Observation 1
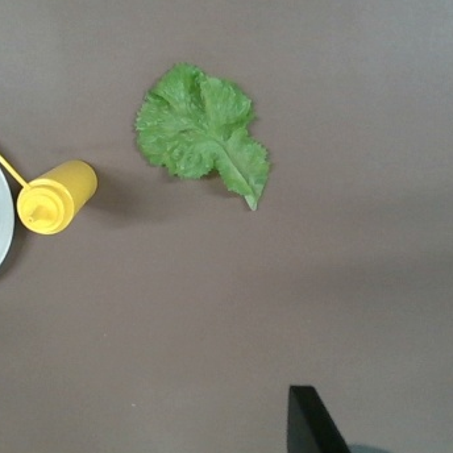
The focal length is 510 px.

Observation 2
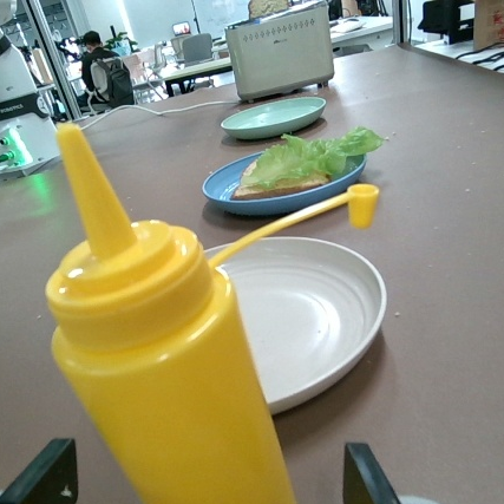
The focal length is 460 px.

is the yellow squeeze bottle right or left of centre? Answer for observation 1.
left

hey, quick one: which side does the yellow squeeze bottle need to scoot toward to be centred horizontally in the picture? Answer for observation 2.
right

